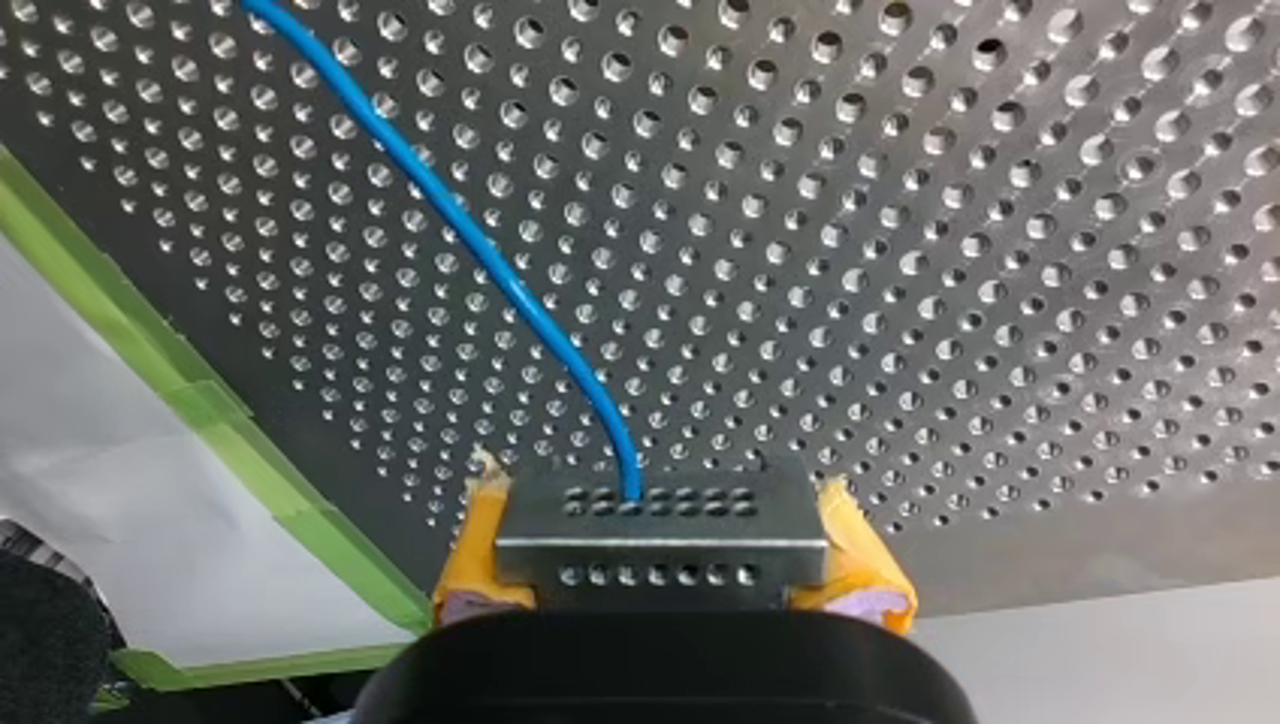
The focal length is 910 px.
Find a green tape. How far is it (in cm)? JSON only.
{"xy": [83, 273], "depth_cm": 39.3}
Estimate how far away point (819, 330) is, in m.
0.338
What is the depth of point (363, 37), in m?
0.291
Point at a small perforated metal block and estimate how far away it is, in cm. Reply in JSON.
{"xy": [707, 547], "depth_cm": 10.7}
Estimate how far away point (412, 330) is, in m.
0.377
